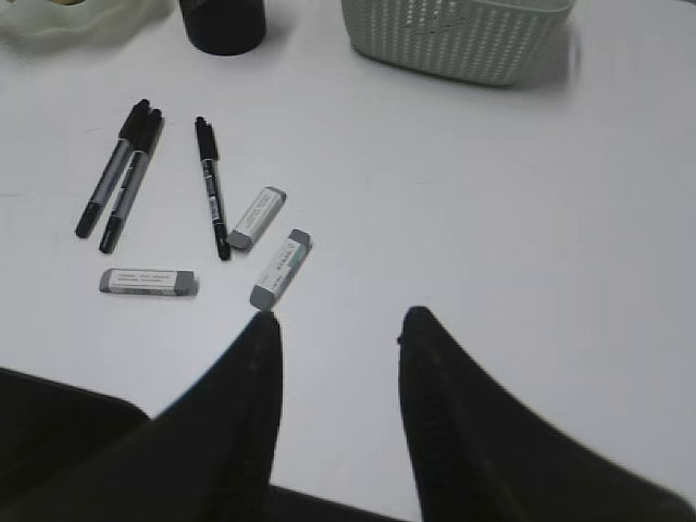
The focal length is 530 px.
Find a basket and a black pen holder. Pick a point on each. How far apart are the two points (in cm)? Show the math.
Basket: at (472, 40), depth ≈ 43.7 cm
Black pen holder: at (225, 27), depth ≈ 46.5 cm
Difference across the image ≈ 20.9 cm
Depth difference = 46.5 - 43.7 = 2.8 cm
Distance = √(difference across the image² + depth difference²) = √(20.9² + 2.8²) = 21.1 cm
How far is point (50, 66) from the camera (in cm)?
46.4
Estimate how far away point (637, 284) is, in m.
0.379
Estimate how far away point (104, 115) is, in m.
0.438
